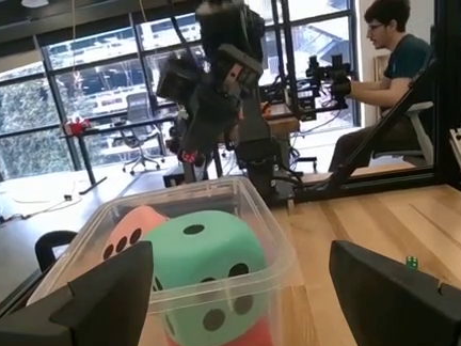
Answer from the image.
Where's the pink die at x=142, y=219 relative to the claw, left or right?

left

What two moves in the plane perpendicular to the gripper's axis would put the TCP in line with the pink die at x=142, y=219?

left by 7.9cm and down by 7.7cm

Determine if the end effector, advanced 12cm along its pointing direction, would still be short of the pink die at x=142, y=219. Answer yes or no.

yes

